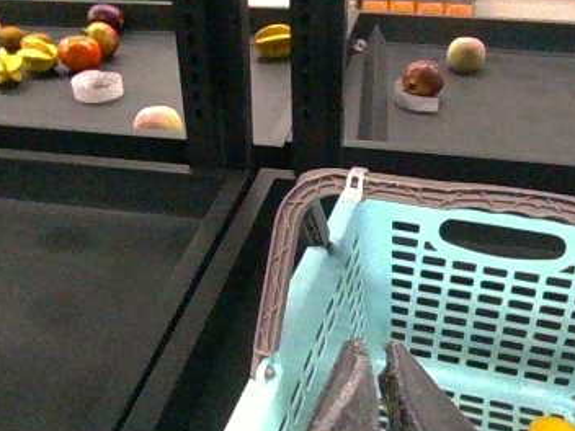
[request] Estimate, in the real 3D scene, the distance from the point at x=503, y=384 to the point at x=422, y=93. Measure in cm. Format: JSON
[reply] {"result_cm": 76}
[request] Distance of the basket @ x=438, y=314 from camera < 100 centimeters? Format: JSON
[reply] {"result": true}
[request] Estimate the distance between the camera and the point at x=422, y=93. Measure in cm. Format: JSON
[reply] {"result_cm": 127}
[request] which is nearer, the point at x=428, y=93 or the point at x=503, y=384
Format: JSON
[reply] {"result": "point at x=503, y=384"}
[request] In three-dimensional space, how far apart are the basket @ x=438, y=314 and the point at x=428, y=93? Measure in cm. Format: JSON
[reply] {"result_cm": 75}
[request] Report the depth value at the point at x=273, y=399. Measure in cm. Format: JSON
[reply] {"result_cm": 39}
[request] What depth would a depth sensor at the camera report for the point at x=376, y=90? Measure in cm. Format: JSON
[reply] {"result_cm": 130}
